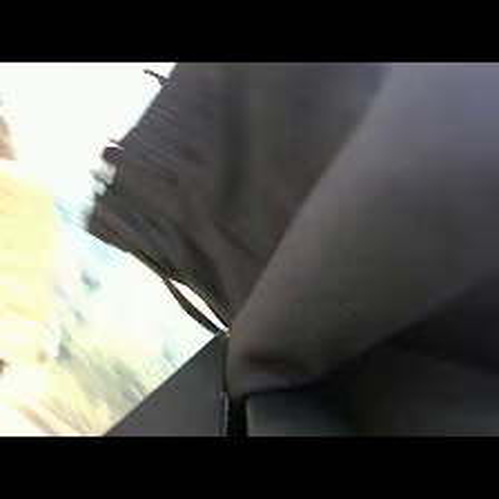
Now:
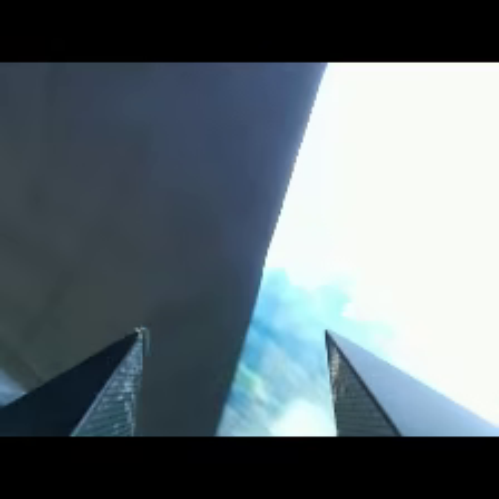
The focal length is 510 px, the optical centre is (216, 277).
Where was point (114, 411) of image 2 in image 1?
on the gripper
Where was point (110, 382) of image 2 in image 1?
on the gripper
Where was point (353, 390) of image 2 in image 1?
on the gripper
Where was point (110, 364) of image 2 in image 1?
on the gripper
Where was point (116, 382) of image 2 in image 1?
on the gripper
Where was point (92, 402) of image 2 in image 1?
on the gripper
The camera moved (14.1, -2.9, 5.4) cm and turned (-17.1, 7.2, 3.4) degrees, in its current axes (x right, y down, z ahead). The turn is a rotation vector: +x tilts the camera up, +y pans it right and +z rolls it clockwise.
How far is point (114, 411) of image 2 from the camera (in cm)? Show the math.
Match in image 1: it moves with the camera, so can't triangulate
Depth by eye ≈ 13.7 cm
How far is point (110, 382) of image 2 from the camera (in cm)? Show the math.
Match in image 1: it moves with the camera, so can't triangulate
Depth by eye ≈ 13.0 cm
